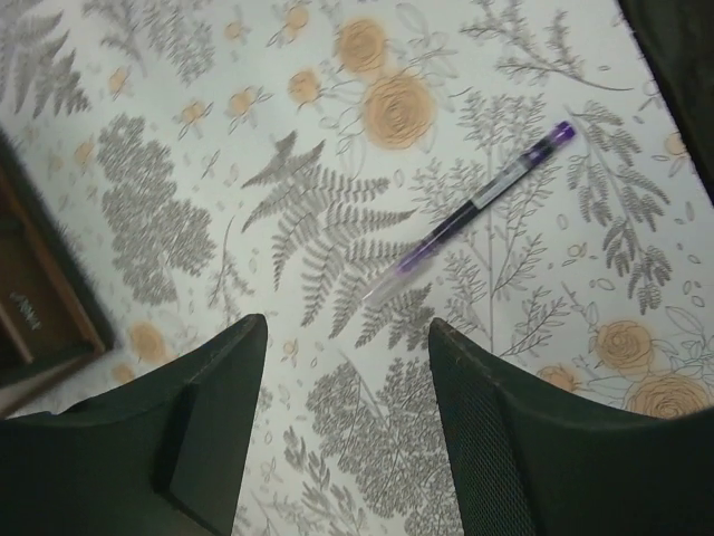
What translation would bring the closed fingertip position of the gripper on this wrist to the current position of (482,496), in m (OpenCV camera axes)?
(0.028, 0.026, -0.064)

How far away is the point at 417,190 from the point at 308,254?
7.7cm

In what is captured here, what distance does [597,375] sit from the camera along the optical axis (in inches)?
9.25

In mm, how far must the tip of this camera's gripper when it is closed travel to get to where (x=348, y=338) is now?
127

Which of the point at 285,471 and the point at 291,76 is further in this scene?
the point at 285,471

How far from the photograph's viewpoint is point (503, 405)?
0.247 ft

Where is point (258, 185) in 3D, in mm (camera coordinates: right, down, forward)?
(-56, -54, 274)

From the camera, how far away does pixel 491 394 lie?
0.267 ft

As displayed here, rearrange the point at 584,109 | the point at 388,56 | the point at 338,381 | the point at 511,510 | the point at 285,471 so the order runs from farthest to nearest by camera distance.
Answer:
1. the point at 285,471
2. the point at 338,381
3. the point at 388,56
4. the point at 584,109
5. the point at 511,510

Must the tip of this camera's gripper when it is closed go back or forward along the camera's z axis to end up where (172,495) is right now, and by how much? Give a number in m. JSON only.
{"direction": "back", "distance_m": 0.075}

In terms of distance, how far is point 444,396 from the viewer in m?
0.12

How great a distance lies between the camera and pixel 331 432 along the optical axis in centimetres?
28.9

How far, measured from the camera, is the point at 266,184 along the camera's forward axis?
0.27 m

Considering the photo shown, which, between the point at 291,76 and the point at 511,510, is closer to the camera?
the point at 511,510

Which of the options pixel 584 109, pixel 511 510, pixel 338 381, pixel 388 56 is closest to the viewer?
pixel 511 510

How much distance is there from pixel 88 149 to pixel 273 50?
0.15m

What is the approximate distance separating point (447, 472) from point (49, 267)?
309 mm

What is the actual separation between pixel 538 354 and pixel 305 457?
0.17 metres

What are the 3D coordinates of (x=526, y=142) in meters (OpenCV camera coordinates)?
(0.092, -0.067, 0.225)

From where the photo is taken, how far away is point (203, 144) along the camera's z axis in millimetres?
280

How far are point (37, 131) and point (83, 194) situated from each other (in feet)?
0.19

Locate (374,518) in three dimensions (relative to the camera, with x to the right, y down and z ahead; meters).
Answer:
(0.018, 0.165, 0.292)

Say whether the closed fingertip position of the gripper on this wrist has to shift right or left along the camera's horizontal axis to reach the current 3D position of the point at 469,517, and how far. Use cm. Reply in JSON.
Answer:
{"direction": "right", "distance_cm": 2.8}

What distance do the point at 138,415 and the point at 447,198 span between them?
0.672ft

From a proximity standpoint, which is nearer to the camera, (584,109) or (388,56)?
(584,109)

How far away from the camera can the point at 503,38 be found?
0.22m

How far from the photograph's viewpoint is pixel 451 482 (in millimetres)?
271
